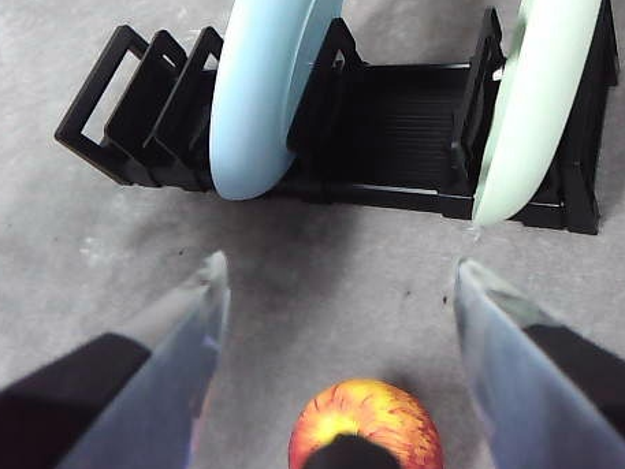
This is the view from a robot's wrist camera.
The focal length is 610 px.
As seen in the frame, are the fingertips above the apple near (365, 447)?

Yes.

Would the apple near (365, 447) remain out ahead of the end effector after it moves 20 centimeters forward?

no

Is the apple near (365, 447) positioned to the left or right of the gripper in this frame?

Looks like right.

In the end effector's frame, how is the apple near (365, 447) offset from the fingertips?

Go 1.1 centimeters to the right, 14.0 centimeters down and 8.6 centimeters forward.

